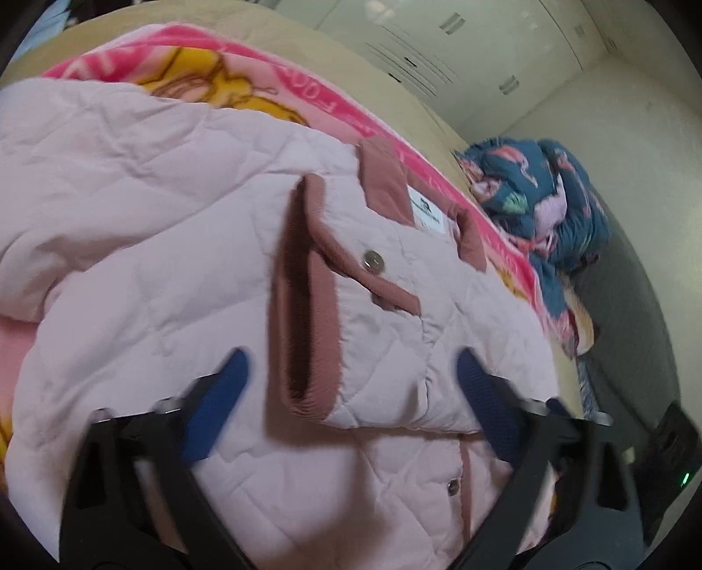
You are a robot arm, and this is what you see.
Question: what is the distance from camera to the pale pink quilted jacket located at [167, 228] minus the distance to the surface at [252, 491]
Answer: 2.6 cm

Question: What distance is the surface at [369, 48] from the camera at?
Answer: 160.3 cm

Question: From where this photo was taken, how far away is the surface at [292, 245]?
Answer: 16.4 cm

